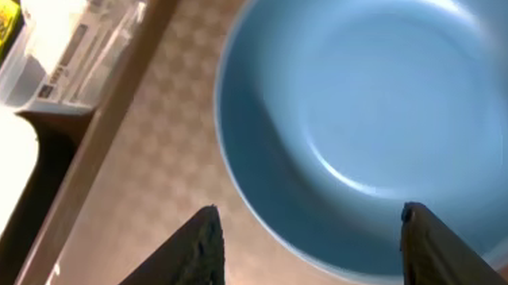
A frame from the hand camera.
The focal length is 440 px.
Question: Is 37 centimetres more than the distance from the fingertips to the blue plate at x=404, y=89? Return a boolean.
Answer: true

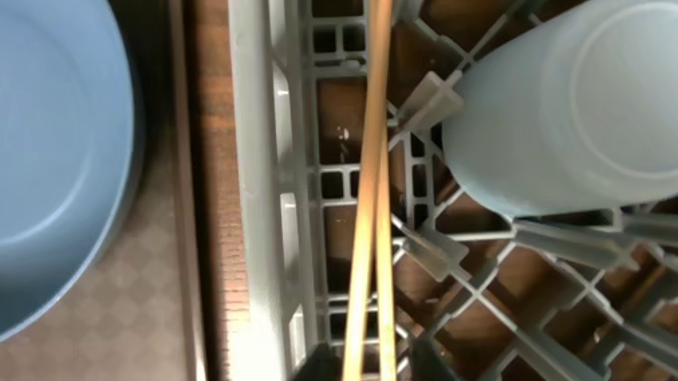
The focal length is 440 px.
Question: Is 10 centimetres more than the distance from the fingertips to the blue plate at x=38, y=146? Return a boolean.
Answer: false

